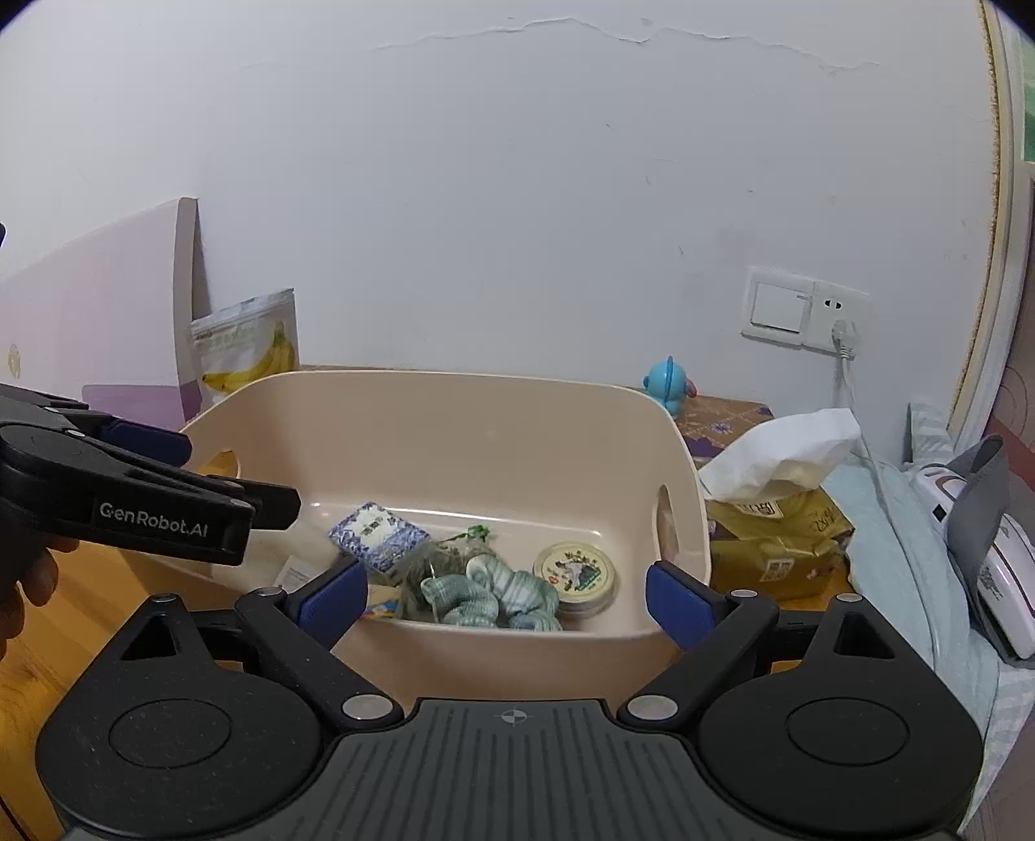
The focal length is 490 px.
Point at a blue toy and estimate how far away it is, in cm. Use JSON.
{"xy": [667, 385], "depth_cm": 49.6}
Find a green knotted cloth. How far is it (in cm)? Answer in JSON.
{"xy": [492, 592], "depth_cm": 21.8}
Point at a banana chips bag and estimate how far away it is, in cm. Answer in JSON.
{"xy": [250, 347], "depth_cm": 42.9}
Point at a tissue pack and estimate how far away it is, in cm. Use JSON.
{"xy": [777, 518], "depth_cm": 28.4}
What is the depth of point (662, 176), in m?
0.47
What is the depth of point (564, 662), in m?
0.15
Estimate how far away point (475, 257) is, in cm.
55.6
